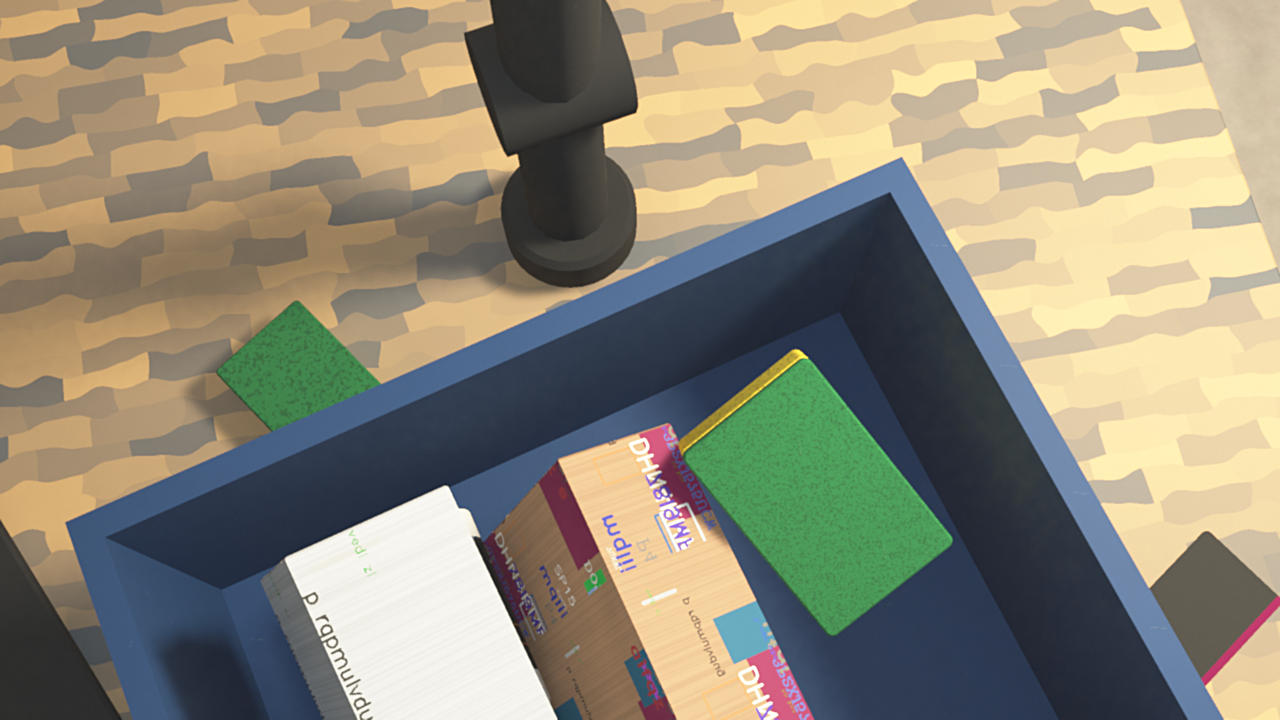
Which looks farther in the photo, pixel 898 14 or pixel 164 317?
pixel 898 14

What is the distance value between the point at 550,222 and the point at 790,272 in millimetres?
144

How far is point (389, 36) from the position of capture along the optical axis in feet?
2.745

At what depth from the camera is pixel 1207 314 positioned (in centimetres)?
78.3

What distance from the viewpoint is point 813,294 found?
0.722m

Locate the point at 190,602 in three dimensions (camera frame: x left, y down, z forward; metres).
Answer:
(0.218, 0.117, 0.663)

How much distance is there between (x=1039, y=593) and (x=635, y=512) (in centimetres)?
21.2

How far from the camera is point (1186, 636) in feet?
2.391

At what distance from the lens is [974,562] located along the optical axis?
73.8 centimetres

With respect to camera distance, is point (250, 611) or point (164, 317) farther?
point (164, 317)

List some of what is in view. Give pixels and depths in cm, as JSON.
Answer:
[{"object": "sponge", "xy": [814, 493], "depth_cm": 59.1}]

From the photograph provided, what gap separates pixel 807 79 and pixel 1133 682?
0.404 metres

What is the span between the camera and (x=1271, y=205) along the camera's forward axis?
171.1 cm

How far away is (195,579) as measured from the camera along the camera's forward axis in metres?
0.691

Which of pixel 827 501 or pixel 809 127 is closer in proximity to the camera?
pixel 827 501

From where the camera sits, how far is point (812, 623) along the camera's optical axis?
0.729m

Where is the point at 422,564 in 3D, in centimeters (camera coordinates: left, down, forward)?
(8.8, 8.3, 55.2)

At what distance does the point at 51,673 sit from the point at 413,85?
1.272 ft
